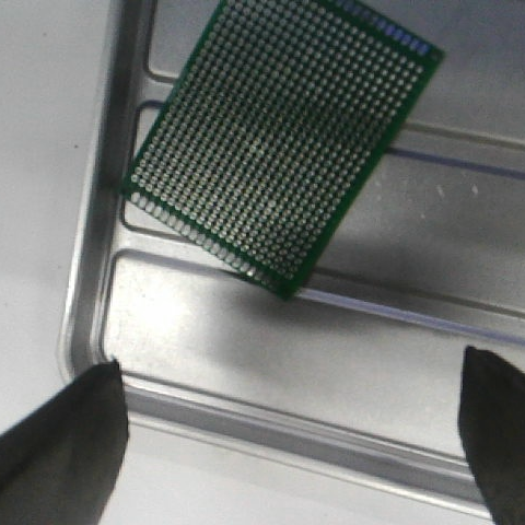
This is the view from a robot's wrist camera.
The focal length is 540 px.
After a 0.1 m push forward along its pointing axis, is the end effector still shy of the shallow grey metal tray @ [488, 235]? No.
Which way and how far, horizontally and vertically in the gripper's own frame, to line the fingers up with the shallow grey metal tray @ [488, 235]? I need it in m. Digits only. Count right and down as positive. 0.054, -0.022
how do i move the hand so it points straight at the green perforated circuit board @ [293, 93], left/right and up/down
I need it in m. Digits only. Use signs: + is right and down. 0.000, -0.059
